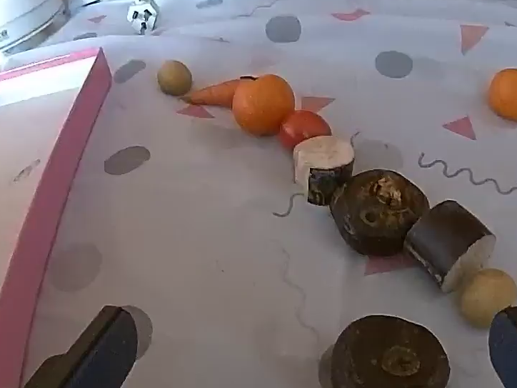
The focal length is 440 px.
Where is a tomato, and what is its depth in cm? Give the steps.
Pixel: (304, 128)
Edges: (278, 135), (323, 118)
Apparent size = sqrt((323 - 278)^2 + (135 - 118)^2) = 48 px
Actual size ≈ 2.8 cm
Depth = focal length * actual size / apparent size = 440 * 2.8 / 48 = 25.7 cm
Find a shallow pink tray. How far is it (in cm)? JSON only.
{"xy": [65, 138], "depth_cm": 23.5}
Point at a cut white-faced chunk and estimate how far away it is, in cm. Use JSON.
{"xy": [323, 167], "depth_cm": 22.2}
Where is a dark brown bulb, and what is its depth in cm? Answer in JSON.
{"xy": [379, 211], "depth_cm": 20.2}
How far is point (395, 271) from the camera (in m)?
0.202
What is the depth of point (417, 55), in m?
0.346
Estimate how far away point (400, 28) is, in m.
0.351
